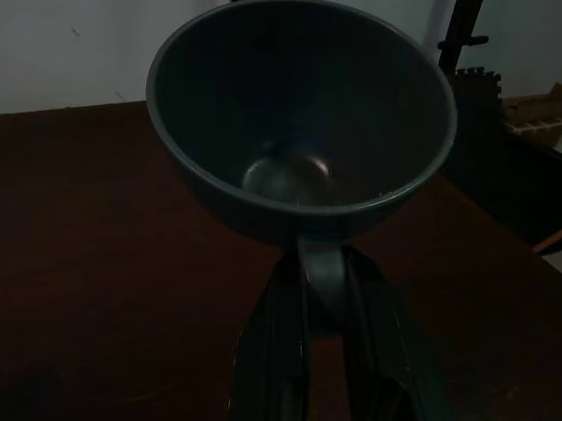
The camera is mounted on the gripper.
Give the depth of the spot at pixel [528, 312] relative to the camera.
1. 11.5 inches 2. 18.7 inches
1
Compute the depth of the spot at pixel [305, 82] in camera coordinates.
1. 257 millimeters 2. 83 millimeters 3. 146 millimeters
3
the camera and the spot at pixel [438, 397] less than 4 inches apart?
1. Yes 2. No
1
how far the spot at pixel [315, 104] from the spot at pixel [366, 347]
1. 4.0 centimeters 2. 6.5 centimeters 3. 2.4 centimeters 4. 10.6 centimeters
4
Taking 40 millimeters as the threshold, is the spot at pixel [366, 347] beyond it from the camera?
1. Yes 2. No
1
